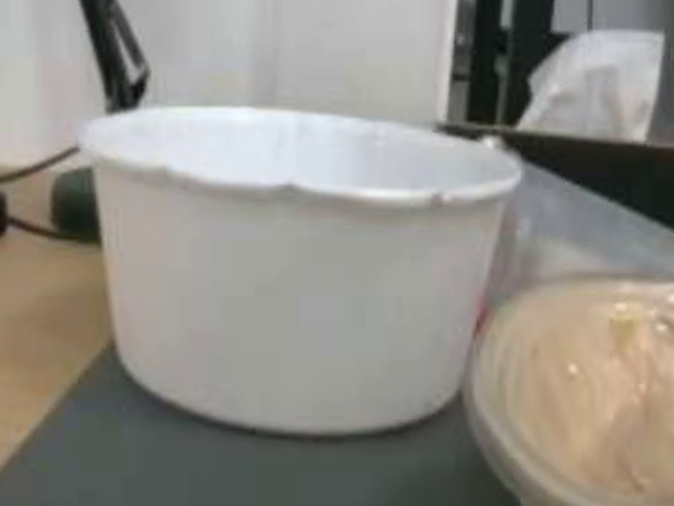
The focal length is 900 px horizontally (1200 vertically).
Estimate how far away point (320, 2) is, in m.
0.81
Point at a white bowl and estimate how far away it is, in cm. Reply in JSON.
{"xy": [294, 255], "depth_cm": 38.4}
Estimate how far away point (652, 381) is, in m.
0.36
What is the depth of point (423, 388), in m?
0.44
